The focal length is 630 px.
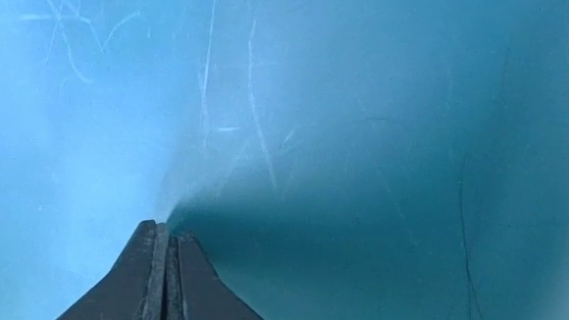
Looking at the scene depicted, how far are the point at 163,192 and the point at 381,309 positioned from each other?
2.24 inches

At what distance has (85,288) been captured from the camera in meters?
0.164

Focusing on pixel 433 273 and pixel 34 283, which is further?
pixel 34 283

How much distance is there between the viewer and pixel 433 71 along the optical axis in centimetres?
13.3

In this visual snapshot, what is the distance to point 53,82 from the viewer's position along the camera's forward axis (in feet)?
0.508

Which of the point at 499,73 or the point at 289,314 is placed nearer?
the point at 499,73

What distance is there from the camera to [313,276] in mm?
147

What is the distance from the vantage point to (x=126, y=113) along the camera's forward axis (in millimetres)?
151

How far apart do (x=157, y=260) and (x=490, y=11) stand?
0.258ft

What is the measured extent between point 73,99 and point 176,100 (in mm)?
29

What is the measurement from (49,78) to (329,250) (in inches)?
3.21

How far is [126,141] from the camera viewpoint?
0.153m

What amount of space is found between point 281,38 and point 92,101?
50 millimetres

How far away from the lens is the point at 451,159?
0.443 feet

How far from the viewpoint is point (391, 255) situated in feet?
0.465

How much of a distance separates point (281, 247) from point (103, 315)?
68 millimetres

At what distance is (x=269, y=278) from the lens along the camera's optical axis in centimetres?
15.0

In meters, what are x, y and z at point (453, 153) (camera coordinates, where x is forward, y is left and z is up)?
(0.135, -0.033, 0.001)

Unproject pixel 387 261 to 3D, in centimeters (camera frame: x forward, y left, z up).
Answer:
(14.2, -2.2, -2.2)

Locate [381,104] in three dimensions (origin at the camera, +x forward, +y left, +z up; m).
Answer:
(0.137, -0.019, 0.011)
